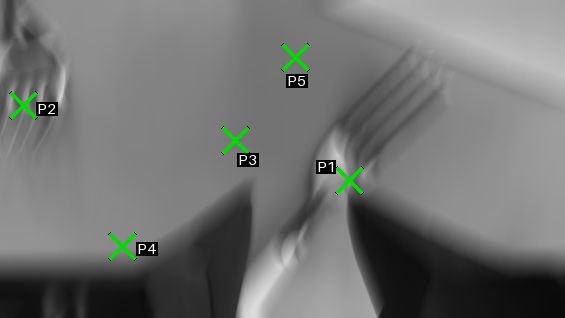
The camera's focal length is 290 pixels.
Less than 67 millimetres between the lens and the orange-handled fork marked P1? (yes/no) No.
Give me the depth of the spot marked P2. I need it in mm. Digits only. 113
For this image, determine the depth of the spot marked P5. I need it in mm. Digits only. 122
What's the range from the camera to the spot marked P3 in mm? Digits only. 122
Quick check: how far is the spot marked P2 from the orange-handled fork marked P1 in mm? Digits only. 136
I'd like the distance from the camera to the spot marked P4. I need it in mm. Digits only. 122
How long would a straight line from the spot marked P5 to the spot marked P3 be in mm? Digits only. 43
